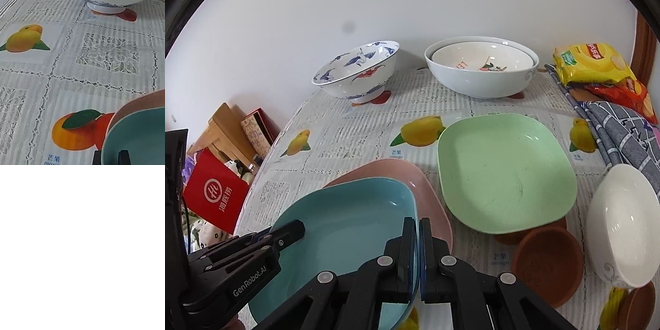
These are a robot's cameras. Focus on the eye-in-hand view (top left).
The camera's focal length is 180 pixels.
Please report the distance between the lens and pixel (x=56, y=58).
Approximately 22.9 cm
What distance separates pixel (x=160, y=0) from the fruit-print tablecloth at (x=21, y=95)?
Approximately 37.0 cm
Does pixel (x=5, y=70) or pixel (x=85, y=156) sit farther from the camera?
Pixel (x=5, y=70)
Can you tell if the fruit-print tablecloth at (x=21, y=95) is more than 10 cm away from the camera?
Yes
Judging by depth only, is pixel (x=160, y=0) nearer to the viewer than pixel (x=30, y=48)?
No
